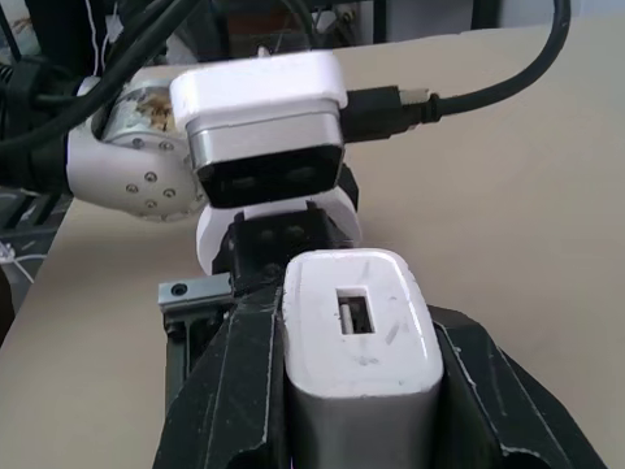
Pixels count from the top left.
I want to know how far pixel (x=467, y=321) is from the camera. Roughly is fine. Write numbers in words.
eighty millimetres
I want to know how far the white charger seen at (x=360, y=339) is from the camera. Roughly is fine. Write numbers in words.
seventy-four millimetres
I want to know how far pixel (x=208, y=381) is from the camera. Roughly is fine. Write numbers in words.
sixty-four millimetres
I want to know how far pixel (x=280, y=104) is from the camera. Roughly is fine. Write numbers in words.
one hundred thirty-eight millimetres
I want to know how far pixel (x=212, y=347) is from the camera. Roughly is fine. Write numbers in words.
seventy millimetres
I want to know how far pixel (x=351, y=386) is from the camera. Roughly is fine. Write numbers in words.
sixty-seven millimetres
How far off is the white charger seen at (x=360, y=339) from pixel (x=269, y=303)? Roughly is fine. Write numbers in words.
seventeen millimetres
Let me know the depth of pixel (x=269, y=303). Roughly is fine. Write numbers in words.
eighty-two millimetres
